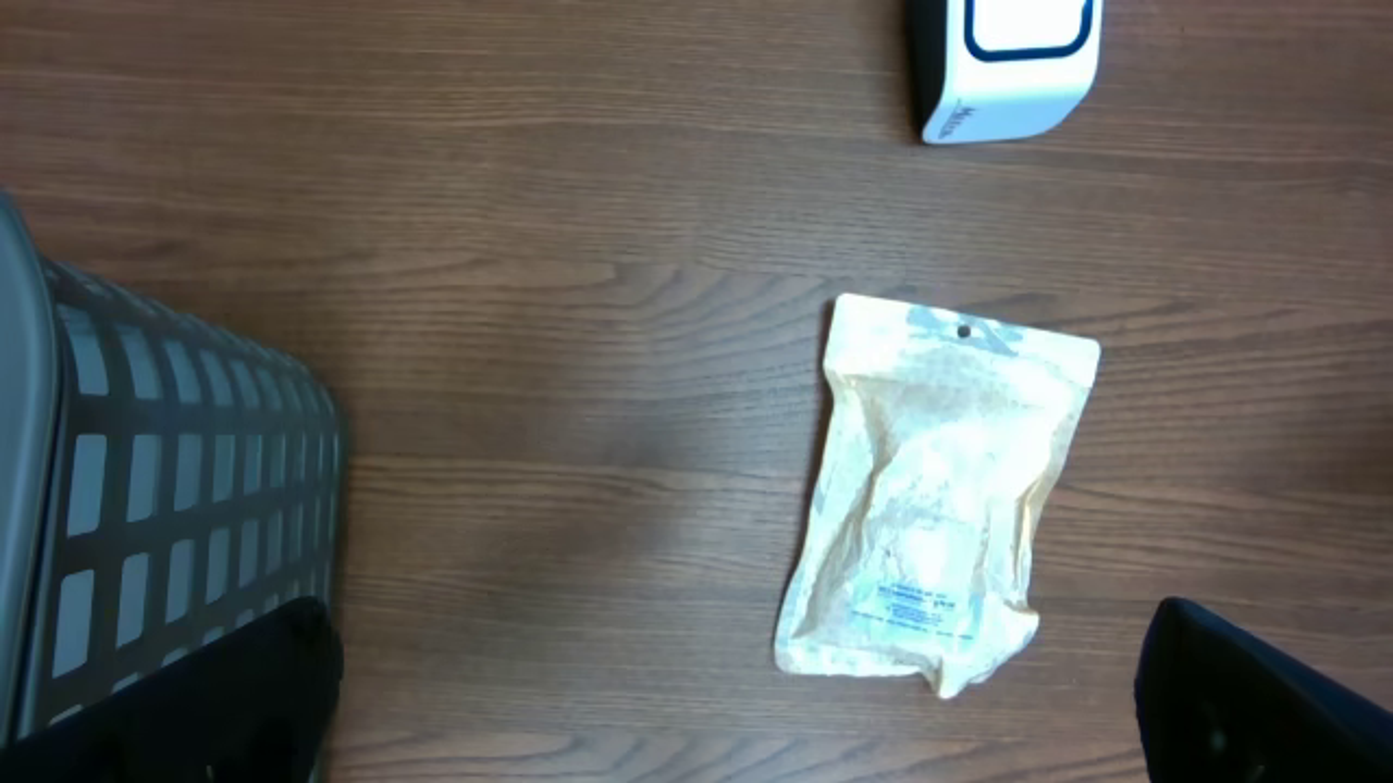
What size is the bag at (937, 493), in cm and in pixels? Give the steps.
Actual span ~ 21.6 cm
Edge pixels: (906, 672), (968, 317)
Span in the image = sqrt((968 - 906)**2 + (672 - 317)**2) = 360 px
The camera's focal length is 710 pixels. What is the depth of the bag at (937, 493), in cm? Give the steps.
Depth = focal length * actual span / span in the image = 710 * 21.6 / 360 = 42.6 cm
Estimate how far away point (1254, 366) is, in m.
0.46
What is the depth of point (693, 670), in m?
0.43
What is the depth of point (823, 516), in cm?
42.5
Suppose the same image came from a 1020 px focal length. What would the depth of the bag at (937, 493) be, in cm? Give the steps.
Depth = focal length * actual span / span in the image = 1020 * 21.6 / 360 = 61.2 cm
